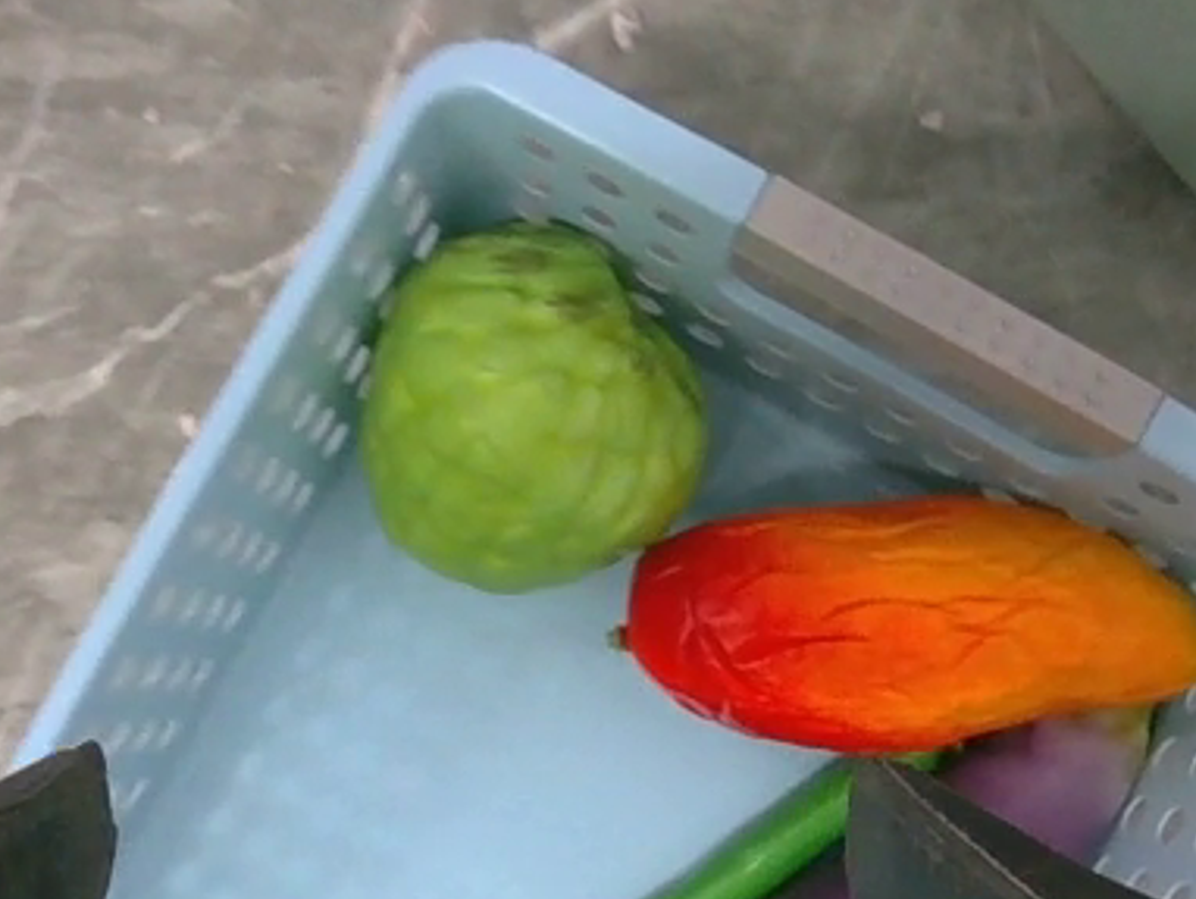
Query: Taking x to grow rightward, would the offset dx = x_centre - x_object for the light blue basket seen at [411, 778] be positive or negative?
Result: positive
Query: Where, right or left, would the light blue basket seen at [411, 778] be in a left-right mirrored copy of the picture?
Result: right
